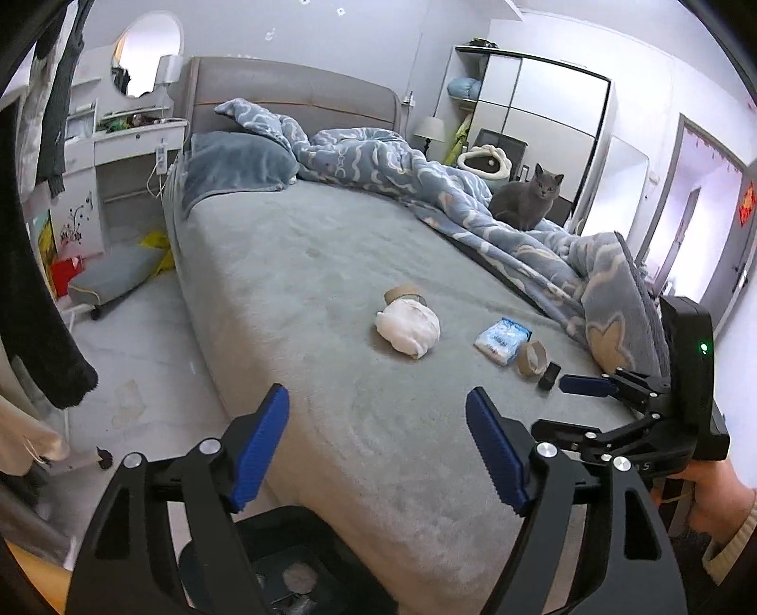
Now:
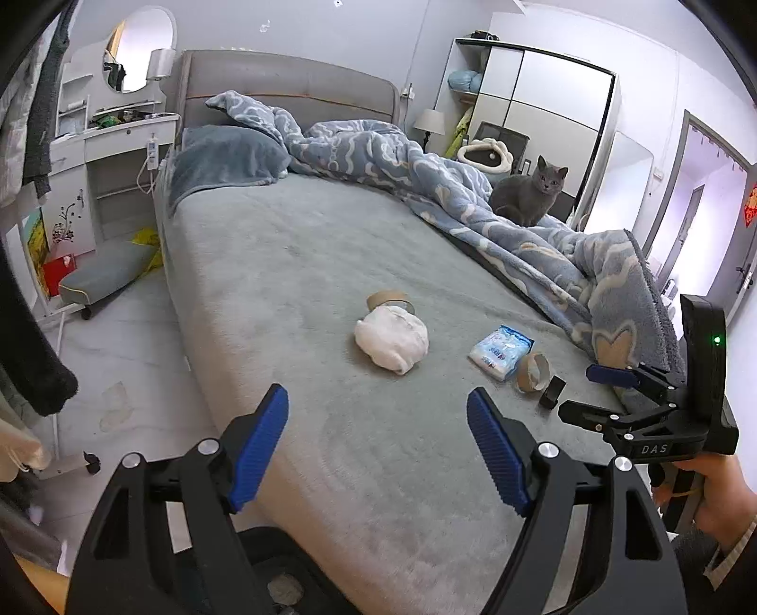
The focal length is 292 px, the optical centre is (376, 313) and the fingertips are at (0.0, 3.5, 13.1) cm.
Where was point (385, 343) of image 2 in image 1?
[404, 330]
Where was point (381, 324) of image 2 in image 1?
[400, 315]
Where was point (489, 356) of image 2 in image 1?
[493, 343]
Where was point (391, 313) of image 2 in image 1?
[408, 305]
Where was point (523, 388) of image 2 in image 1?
[523, 371]
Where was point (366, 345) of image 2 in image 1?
[386, 333]
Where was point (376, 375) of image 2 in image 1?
[395, 358]
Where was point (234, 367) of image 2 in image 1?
[266, 354]
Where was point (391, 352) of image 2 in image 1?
[408, 338]
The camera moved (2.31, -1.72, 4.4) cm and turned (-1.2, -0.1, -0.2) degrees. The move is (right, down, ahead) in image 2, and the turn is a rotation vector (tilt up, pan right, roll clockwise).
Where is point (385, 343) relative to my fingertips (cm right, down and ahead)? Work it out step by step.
In image 1: (404, 330)
Lens distortion: small
Corrected for the turn = (404, 330) rotated by (1.2, 0.1, 0.2) degrees = (404, 324)
Shift in x = 404 - 385 = 19 px
Pixels from centre = 404 - 376 = 28 px
Depth = (focal length · move right - pixels from centre · move ahead) / shift = (292 · 2.31 - 28 · 4.4) / 19 = (674.52 - 123.2) / 19 = 551.32 / 19 = 29.0 cm
Right of the camera = (x - centre x) · depth / focal length = (385 - 376) · 29.0 / 292 = 0.9 cm
Down from the camera = (y - centre y) · depth / focal length = (343 - 313) · 29.0 / 292 = 3.0 cm
Offset = (right, down, depth) - fingertips = (0.9, 3.0, 29.0) - (0.0, 3.5, 13.1) = (0.9, -0.5, 15.9) cm
Between the fingers? no
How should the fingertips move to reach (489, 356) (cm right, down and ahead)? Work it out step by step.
In image 1: (493, 343)
Lens distortion: small
Corrected for the turn = (493, 343) rotated by (1.2, 0.1, 0.2) degrees = (493, 337)
Shift in y = 337 - 356 = -19 px
Pixels from centre = 337 - 313 = 24 px
Depth = (focal length · move down - pixels from centre · move ahead) / shift = (292 · (-1.72) - 24 · 4.4) / (-19) = (-502.24 - 105.6) / (-19) = -607.84 / (-19) = 32.0 cm
Right of the camera ≈ 13.3 cm
Down from the camera ≈ 5.0 cm
Offset = (right, down, depth) - fingertips = (13.3, 5.0, 32.0) - (0.0, 3.5, 13.1) = (13.3, 1.5, 18.9) cm
Between the fingers? no
